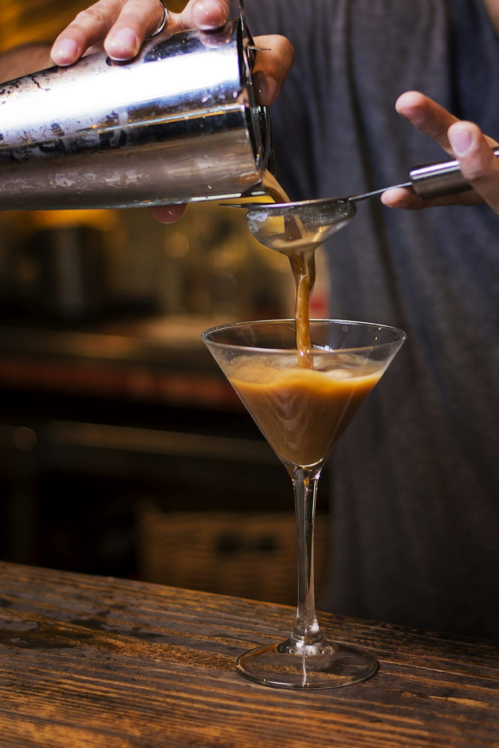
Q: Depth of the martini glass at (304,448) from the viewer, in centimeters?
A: 63 centimeters.
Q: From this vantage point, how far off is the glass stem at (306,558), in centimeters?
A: 63 centimeters.
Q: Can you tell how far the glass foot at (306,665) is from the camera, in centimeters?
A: 61 centimeters.
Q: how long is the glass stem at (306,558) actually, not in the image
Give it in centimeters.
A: 9 centimeters.
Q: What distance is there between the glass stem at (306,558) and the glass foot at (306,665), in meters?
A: 0.05 meters.
